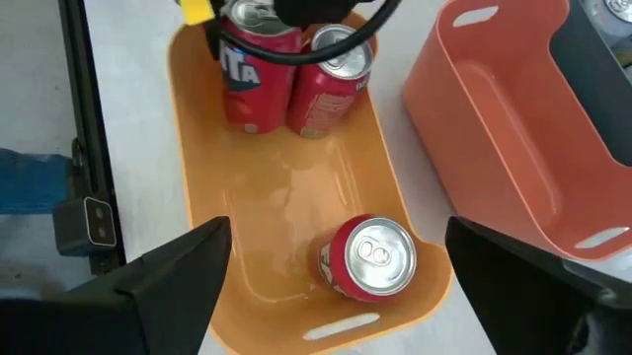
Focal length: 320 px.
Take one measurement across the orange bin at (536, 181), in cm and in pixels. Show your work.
Real size ≈ 18.1 cm
Edges: (436, 164), (581, 109)
Apparent size = √((581 - 436)² + (164 - 109)²) = 155 px
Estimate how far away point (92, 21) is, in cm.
36.8
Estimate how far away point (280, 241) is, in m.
0.34
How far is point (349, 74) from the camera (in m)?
0.27
